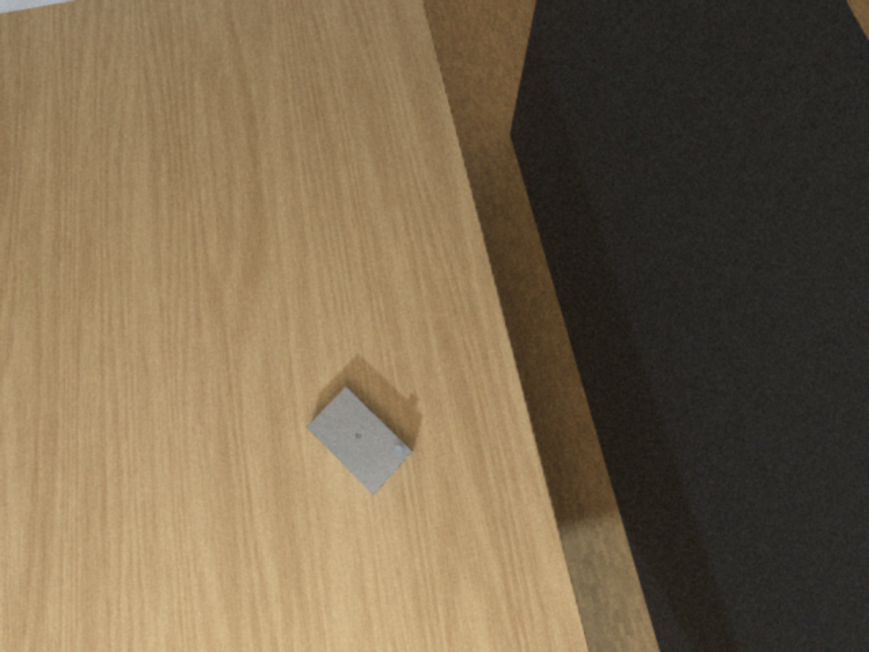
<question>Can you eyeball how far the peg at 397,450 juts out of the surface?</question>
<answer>approximately 0.009 m</answer>
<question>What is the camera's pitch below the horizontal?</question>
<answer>approximately 75°</answer>
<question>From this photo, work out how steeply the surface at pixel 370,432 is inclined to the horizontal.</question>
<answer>approximately 0°</answer>
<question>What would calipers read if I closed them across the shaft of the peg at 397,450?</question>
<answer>approximately 0.013 m</answer>
